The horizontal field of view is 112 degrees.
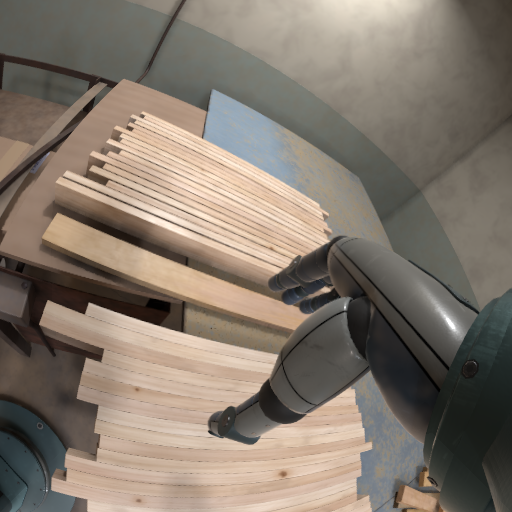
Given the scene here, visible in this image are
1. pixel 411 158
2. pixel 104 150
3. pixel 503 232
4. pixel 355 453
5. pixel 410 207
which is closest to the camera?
pixel 355 453

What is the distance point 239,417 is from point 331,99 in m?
1.456

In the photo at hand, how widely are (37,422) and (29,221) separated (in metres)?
0.828

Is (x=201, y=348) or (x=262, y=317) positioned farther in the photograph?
(x=262, y=317)

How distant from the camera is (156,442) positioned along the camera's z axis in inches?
9.77

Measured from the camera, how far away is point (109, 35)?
75.5 centimetres

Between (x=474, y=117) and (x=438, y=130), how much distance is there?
33.4 centimetres

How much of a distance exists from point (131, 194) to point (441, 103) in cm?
173.0

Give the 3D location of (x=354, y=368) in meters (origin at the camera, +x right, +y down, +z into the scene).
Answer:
(0.031, 0.036, 0.074)

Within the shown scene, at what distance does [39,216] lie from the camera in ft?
1.115

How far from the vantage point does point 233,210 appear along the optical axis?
549 mm

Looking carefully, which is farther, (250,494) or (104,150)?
(104,150)

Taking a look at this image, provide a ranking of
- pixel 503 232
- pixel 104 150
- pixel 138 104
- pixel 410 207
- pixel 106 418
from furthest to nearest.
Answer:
pixel 410 207 → pixel 503 232 → pixel 138 104 → pixel 104 150 → pixel 106 418

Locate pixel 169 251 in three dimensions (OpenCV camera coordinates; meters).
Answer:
(-0.162, -0.008, 0.471)

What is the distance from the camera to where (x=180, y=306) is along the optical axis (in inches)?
49.76

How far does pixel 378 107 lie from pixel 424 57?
0.425 meters

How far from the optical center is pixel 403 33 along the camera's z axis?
810 mm

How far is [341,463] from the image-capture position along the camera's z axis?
0.363 metres

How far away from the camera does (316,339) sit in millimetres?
79

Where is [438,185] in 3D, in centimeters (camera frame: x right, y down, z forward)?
(139.5, -53.9, 160.9)

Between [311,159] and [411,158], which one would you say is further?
[411,158]

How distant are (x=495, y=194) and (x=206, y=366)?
196.0 centimetres

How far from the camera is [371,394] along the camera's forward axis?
577 mm
